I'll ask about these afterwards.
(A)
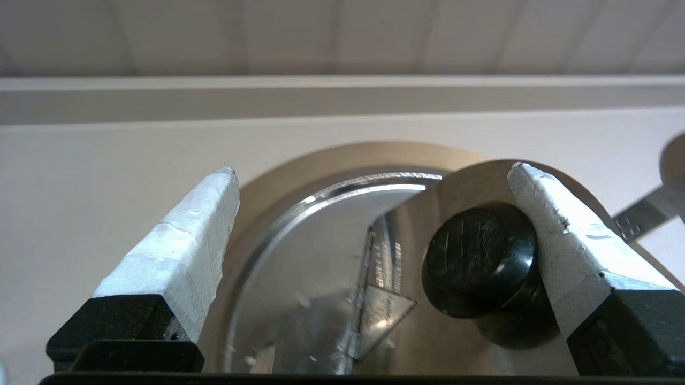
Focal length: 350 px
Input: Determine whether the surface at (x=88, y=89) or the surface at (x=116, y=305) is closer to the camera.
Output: the surface at (x=116, y=305)
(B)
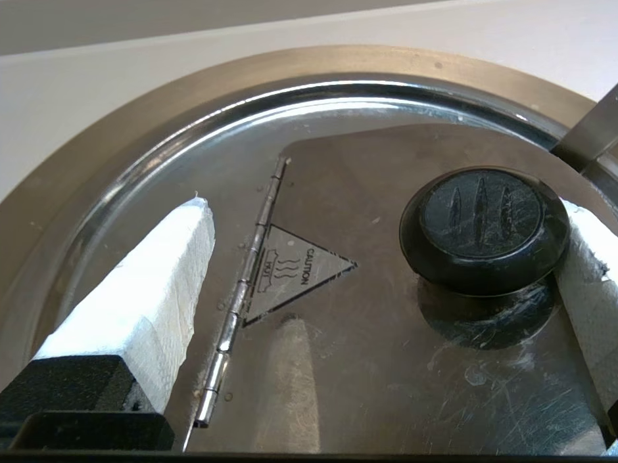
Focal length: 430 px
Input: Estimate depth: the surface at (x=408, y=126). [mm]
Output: 196 mm
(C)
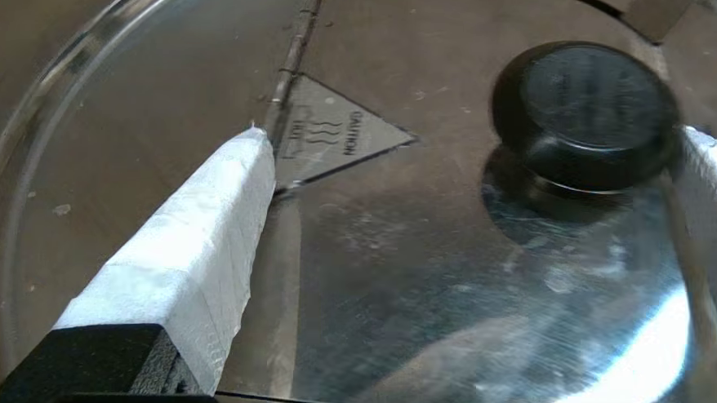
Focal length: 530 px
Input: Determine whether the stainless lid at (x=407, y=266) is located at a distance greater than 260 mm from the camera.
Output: no
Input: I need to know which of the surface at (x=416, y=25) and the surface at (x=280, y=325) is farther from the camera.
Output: the surface at (x=416, y=25)
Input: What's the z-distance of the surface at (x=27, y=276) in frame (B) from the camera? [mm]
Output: 151 mm
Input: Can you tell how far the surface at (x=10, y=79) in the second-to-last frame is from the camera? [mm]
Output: 235 mm
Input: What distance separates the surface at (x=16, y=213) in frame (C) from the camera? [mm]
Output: 137 mm
